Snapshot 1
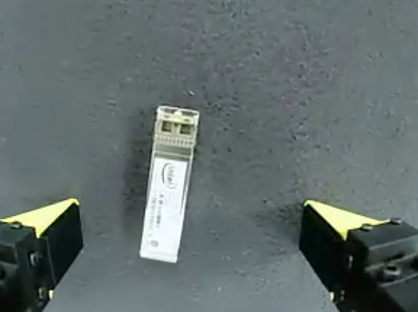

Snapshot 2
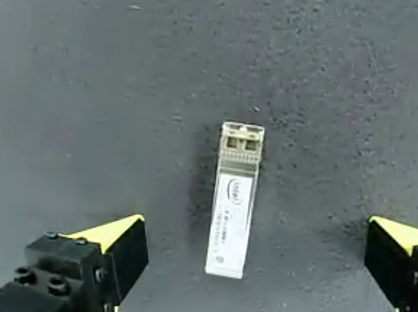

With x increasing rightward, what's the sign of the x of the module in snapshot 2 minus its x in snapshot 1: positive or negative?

positive

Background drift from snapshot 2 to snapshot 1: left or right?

left

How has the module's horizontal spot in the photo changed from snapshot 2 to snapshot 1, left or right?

left

